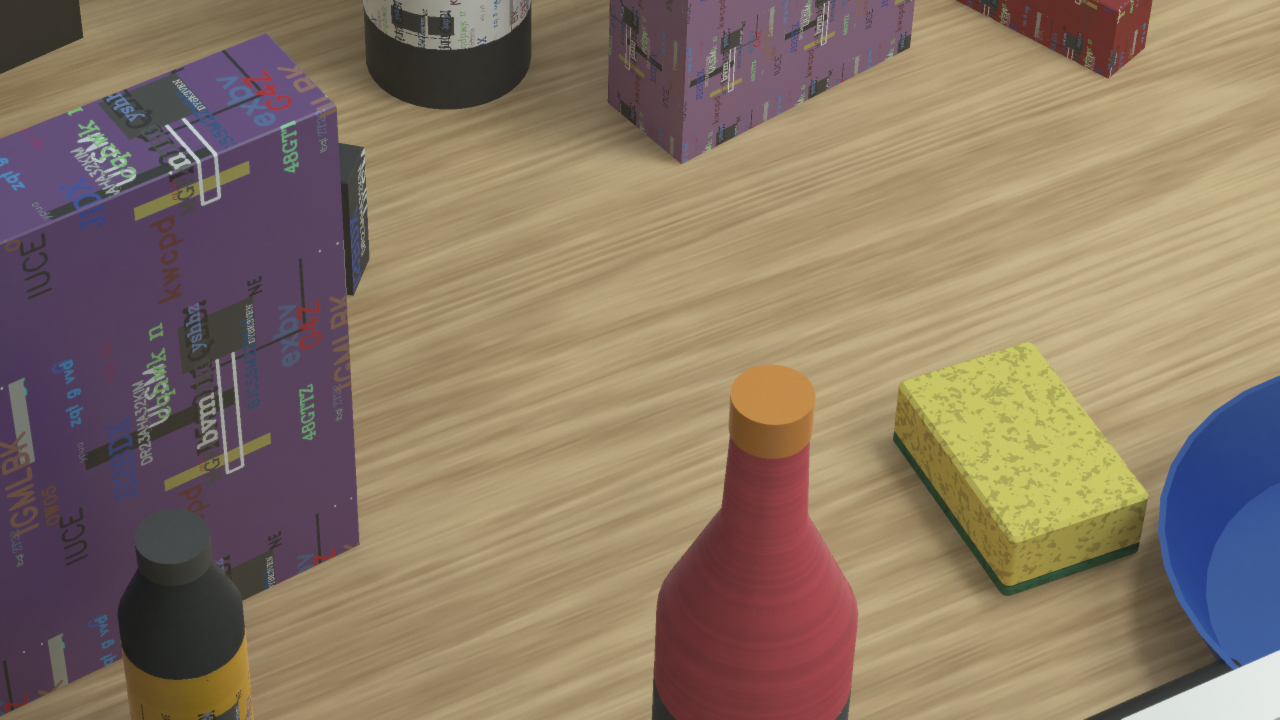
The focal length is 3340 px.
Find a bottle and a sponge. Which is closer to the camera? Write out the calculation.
Bottle: pixel (182, 627), depth ≈ 134.1 cm
Sponge: pixel (1019, 468), depth ≈ 151.7 cm
Depths: 134.1 < 151.7
Closer: bottle
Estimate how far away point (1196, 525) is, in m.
1.519
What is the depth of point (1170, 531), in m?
1.489
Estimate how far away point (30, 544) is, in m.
1.393
